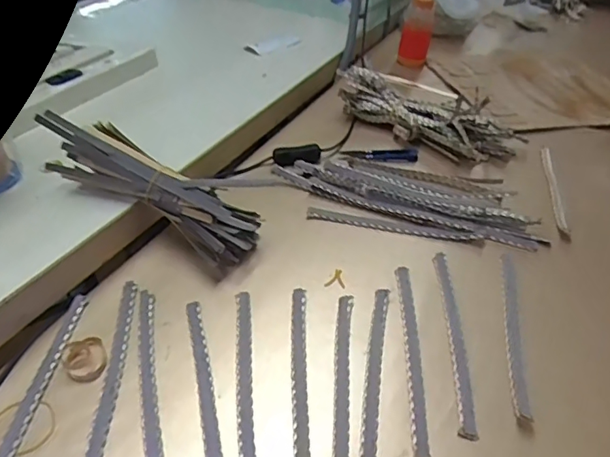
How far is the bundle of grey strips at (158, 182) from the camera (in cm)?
51.9
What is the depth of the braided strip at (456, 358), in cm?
45.0
